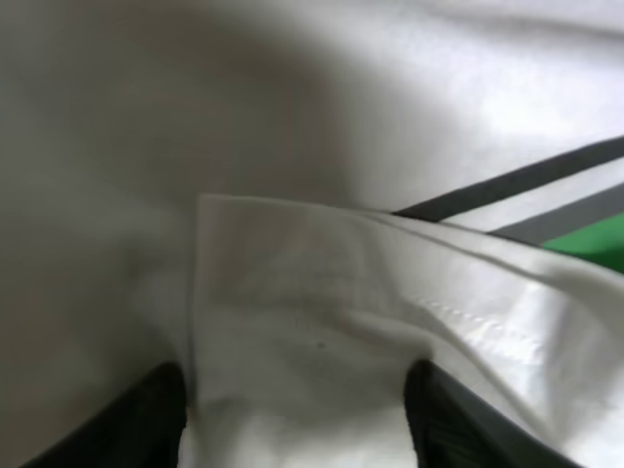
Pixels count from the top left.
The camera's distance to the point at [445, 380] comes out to 8.0 centimeters.
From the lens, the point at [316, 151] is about 9.3 centimeters away.
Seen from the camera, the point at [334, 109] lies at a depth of 9.2 centimeters.
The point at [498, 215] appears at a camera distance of 10.3 centimeters.
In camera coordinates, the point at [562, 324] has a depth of 10.1 centimeters.
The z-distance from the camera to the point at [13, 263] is 8.5 centimeters.
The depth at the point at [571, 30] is 10.0 centimeters.
